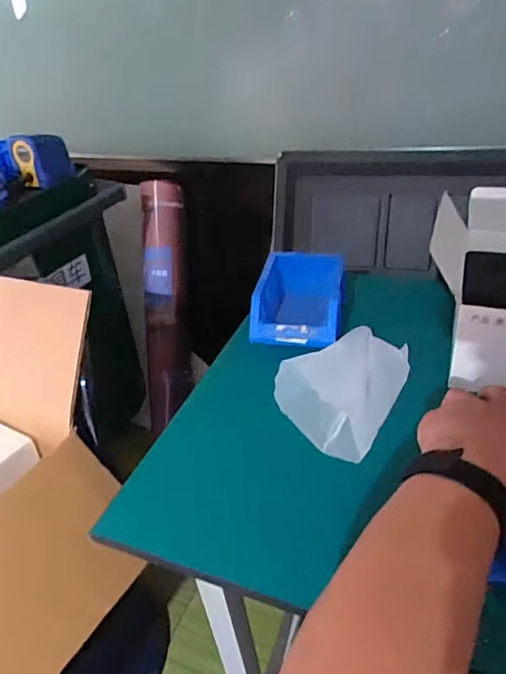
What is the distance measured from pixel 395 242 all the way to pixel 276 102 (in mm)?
1368

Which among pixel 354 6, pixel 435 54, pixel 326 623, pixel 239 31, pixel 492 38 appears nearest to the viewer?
pixel 326 623

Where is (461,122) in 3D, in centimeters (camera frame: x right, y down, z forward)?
(56.4, -58.2, 138.0)

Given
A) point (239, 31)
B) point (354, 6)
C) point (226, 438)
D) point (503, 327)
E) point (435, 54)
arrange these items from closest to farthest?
point (503, 327), point (226, 438), point (435, 54), point (354, 6), point (239, 31)

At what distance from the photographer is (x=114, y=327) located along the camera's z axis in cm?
133.1

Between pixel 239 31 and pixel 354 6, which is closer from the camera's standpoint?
pixel 354 6

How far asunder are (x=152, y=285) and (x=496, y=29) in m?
1.118

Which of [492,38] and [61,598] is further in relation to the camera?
[492,38]

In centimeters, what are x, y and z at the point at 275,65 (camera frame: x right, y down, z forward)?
(9.4, -113.6, 212.8)

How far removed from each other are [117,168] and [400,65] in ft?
3.333

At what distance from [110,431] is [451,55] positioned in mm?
1392

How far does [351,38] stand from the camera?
178.7 centimetres

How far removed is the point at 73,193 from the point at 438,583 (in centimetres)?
105.5

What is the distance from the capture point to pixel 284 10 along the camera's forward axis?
203.9 centimetres

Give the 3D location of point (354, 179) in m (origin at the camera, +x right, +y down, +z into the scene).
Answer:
(0.213, -0.329, 1.068)

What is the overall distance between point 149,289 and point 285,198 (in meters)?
0.466

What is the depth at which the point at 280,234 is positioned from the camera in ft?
3.724

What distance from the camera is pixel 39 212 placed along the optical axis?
103.0 centimetres

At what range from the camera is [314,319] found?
2.288 feet

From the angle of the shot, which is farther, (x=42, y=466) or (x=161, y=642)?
(x=161, y=642)

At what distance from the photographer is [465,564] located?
0.295 meters

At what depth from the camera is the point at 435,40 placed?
4.791ft

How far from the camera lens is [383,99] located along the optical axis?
1.667 meters
